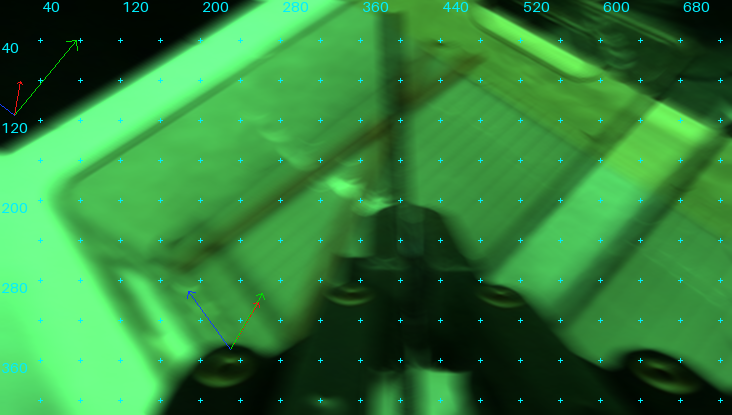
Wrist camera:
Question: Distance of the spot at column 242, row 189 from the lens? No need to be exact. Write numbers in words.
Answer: Twenty-four centimetres.

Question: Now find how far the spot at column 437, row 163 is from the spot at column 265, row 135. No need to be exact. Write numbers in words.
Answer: Eleven centimetres.

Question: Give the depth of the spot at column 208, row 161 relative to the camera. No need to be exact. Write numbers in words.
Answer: Twenty-two centimetres.

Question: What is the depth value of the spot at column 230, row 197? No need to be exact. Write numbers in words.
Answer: Twenty-four centimetres.

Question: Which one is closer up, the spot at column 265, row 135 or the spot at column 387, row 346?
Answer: The spot at column 387, row 346.

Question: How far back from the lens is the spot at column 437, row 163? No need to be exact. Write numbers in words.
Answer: Twenty-four centimetres.

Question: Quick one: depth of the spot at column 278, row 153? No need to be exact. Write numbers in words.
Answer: Twenty-five centimetres.

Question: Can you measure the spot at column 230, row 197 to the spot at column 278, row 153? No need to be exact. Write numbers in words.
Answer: Four centimetres.

